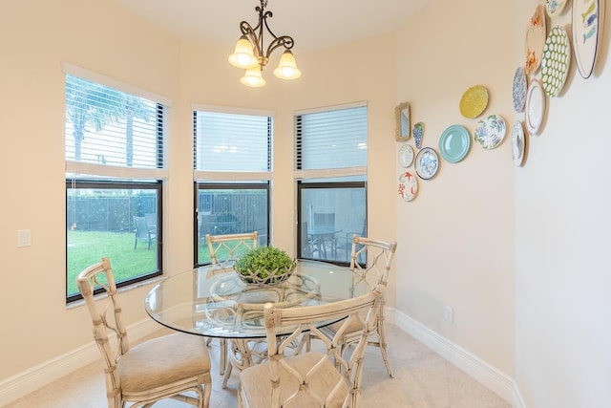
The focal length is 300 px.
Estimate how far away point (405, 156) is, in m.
2.92
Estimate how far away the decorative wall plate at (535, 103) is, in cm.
157.8
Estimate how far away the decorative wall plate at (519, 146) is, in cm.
181.7
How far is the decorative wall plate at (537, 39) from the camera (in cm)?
158.1
